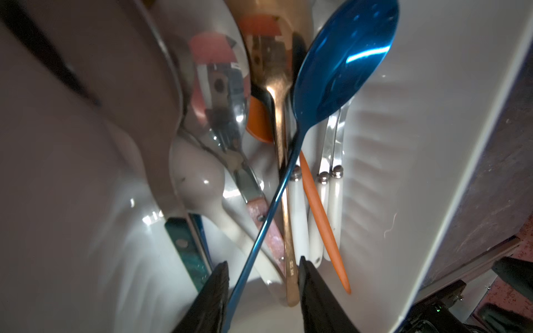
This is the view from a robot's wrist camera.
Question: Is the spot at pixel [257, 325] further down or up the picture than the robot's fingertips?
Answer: down

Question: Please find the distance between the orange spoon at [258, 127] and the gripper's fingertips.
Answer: 6.8 cm

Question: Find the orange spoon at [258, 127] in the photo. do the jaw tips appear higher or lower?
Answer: lower

